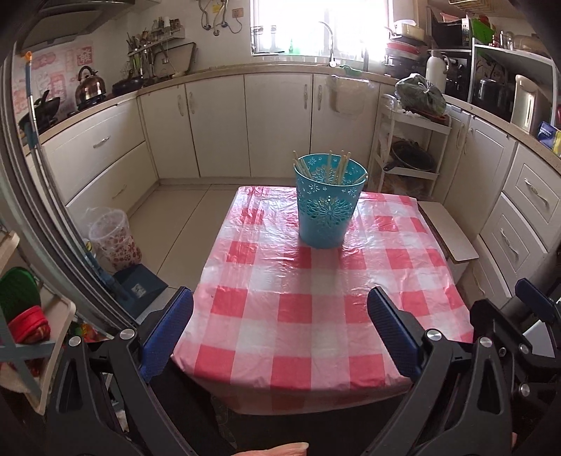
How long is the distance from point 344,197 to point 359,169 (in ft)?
0.288

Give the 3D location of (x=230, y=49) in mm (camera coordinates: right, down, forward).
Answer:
(-372, -1371, 1206)

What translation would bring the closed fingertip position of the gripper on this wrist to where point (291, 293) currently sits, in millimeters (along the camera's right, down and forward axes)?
(22, 77, 226)

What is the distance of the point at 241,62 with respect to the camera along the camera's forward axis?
128.5 centimetres

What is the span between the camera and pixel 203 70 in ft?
4.217

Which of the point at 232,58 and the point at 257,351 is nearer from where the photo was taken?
the point at 257,351

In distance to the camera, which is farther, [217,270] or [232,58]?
[232,58]

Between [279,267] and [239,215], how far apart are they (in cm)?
17.5

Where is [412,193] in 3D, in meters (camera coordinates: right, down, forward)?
(0.761, -0.198, 1.049)

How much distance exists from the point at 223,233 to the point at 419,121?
0.962 metres

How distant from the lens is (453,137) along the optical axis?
0.756m

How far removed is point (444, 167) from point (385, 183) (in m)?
0.369

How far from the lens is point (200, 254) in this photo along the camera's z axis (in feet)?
3.268

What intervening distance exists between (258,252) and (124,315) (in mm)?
565

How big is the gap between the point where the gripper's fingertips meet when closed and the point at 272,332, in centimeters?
21.0

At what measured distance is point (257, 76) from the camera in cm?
94.5

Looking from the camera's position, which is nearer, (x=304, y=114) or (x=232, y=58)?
(x=304, y=114)

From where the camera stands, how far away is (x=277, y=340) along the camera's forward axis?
11.42 inches

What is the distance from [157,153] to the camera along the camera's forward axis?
4.245 ft

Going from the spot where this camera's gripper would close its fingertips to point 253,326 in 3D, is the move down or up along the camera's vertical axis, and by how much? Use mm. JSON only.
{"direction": "down", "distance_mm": 116}

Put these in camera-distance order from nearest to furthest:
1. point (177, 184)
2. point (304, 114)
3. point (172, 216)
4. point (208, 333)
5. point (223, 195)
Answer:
point (208, 333) → point (304, 114) → point (172, 216) → point (223, 195) → point (177, 184)

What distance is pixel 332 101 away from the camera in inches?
38.43

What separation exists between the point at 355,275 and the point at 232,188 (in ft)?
3.910

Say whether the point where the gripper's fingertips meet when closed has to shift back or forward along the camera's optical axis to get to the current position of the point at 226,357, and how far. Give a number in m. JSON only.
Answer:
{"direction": "forward", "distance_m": 0.133}

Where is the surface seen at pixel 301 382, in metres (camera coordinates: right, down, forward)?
(0.030, 0.209, 0.238)

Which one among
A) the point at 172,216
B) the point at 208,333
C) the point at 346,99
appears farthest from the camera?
the point at 172,216

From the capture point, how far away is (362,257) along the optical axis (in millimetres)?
415
